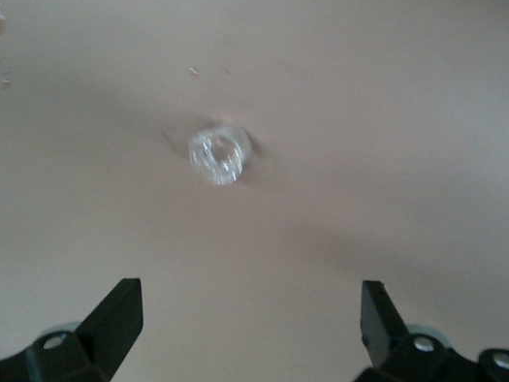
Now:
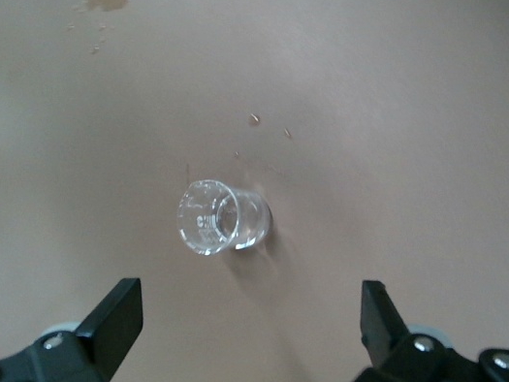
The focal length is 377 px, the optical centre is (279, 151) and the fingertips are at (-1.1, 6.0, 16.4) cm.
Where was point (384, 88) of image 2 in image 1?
[277, 3]
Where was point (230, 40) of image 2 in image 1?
[131, 17]
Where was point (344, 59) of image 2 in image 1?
out of view
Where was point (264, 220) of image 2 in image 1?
[246, 139]
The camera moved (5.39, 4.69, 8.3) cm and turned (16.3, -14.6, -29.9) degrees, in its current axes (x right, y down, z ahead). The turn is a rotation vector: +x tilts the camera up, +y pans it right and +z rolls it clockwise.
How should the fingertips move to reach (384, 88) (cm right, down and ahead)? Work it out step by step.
Match in image 1: (277, 3)
Lens distortion: small
Without the rotation = (277, 3) rotated by (-16.3, 14.6, 29.9) degrees = (416, 151)
Disparity in y = 151 − 88 = 63 px
Pixels from centre = 151 − 151 = 0 px
Depth = (focal length × move down − pixels from centre × move ahead) ÷ disparity = (377 × 4.69 − 0 × 8.3) ÷ 63 = (1768.13 − 0) ÷ 63 = 1768.13 ÷ 63 = 28.1 cm
Right of the camera = (x − centre x) × depth ÷ focal length = (384 − 279) × 28.1 ÷ 377 = 7.8 cm
Down from the camera = (y − centre y) × depth ÷ focal length = (88 − 151) × 28.1 ÷ 377 = -4.7 cm
From the fingertips = (right, down, depth) − fingertips = (7.8, -4.7, 28.1) − (-1.1, 6.0, 16.4) = (8.9, -10.7, 11.7) cm
Between the fingers? no
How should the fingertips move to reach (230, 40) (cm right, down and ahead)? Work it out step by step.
Match in image 1: (131, 17)
Lens distortion: small
Without the rotation = (131, 17) rotated by (-16.3, 14.6, 29.9) degrees = (287, 103)
Disparity in y = 103 − 40 = 63 px
Pixels from centre = 103 − 151 = -48 px
Depth = (focal length × move down − pixels from centre × move ahead) ÷ disparity = (377 × 4.69 − (-48) × 8.3) ÷ 63 = (1768.13 − (-398.4)) ÷ 63 = 2166.53 ÷ 63 = 34.4 cm
Right of the camera ≈ -4.5 cm
Down from the camera ≈ -10.3 cm
From the fingertips = (right, down, depth) − fingertips = (-4.5, -10.3, 34.4) − (-1.1, 6.0, 16.4) = (-3.4, -16.3, 18.0) cm
Between the fingers? no
